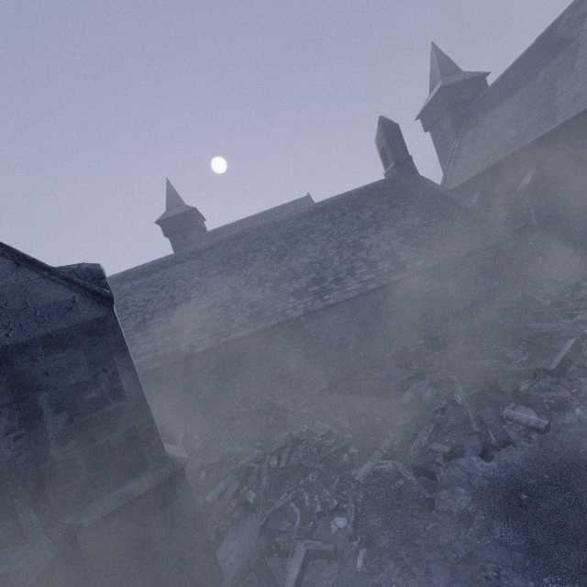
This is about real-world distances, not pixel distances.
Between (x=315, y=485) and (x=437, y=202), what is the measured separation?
648 inches

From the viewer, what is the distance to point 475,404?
21.9 feet

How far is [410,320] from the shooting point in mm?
13844

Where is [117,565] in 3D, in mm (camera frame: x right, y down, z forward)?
(-2145, 3321, 3584)

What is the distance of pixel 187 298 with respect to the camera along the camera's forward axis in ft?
53.0

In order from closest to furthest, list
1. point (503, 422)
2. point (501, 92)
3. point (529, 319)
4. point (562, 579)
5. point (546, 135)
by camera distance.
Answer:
1. point (562, 579)
2. point (503, 422)
3. point (529, 319)
4. point (546, 135)
5. point (501, 92)

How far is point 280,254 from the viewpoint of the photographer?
668 inches

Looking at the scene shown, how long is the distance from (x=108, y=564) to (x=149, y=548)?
44cm

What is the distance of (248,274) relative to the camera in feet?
53.6

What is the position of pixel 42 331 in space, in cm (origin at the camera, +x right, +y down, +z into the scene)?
(-316, 48, 370)

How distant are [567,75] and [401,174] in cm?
862

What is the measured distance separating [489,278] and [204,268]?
15.3m

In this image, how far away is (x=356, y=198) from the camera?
1941 centimetres

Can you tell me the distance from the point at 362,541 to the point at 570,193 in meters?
19.0

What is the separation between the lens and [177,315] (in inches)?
602

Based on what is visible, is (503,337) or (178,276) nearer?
(503,337)

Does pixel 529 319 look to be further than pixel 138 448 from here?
Yes

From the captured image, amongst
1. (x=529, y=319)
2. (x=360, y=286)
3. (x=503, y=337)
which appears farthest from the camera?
(x=360, y=286)

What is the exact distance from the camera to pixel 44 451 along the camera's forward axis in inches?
139

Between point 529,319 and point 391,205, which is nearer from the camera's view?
point 529,319

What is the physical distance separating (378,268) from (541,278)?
867cm

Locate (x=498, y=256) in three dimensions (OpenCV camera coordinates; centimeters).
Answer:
(979, -177, 1402)

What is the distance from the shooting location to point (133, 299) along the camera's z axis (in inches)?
687
